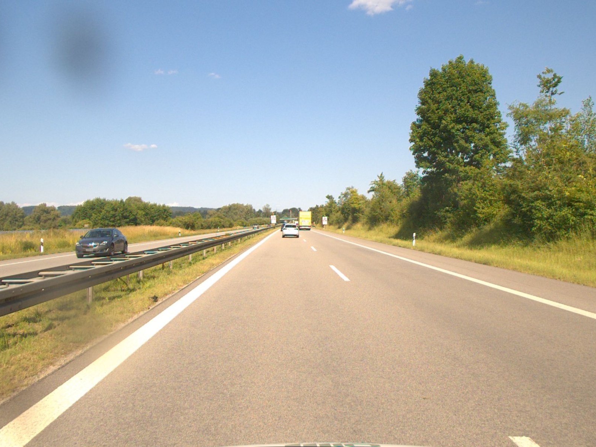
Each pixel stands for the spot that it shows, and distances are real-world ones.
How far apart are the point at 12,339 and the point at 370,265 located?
15.6m

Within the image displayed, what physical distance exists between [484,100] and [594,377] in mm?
41730

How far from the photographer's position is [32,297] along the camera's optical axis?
7773mm

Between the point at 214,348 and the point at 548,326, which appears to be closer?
the point at 214,348

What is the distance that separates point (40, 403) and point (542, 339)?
621 cm

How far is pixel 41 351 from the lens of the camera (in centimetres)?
695

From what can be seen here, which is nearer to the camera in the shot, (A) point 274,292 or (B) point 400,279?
(A) point 274,292

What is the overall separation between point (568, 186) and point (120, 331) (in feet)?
77.9

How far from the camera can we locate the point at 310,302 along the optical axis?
456 inches

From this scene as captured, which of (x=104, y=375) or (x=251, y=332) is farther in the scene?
(x=251, y=332)

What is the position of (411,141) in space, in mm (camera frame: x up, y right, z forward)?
(6222, 9088, 47974)

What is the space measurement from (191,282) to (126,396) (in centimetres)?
975

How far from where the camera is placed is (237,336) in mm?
8032

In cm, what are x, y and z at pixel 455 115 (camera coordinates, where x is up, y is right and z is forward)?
(763, 1164, 4437)

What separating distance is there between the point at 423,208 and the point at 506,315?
4677 cm

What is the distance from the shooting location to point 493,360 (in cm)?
678

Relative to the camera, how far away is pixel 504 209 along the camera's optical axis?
38031 mm

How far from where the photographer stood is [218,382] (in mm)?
5779

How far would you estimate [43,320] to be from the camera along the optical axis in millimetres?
8930

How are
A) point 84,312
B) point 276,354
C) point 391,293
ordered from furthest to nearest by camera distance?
point 391,293
point 84,312
point 276,354

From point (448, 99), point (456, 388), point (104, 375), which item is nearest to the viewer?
point (456, 388)

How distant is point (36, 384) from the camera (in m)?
5.46

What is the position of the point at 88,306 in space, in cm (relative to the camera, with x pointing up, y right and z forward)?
(-142, -377, 1086)
